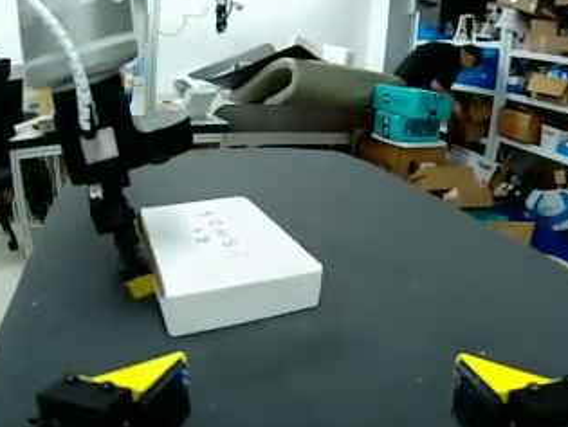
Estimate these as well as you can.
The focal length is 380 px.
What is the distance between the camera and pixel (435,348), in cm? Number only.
29.9
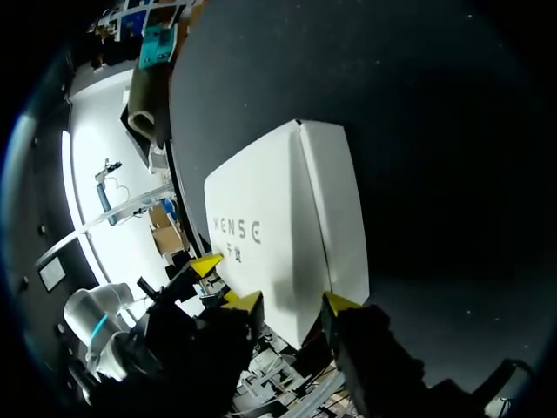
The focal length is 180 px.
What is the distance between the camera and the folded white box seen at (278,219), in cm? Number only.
10.6
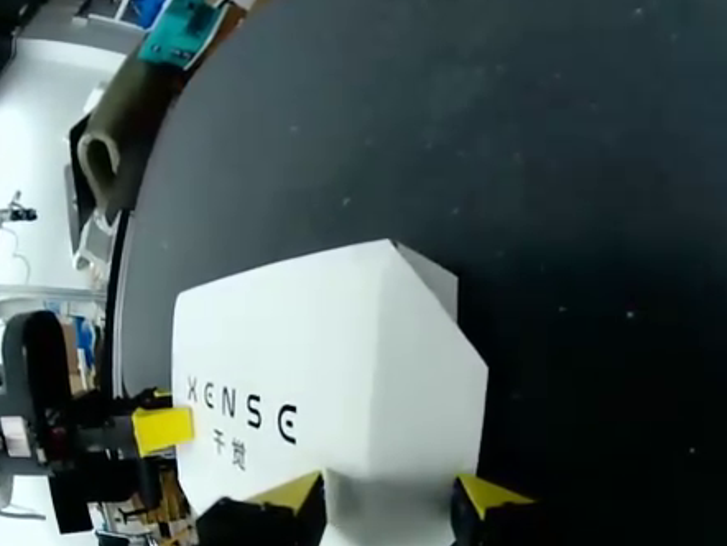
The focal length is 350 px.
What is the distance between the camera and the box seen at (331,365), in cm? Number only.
10.8
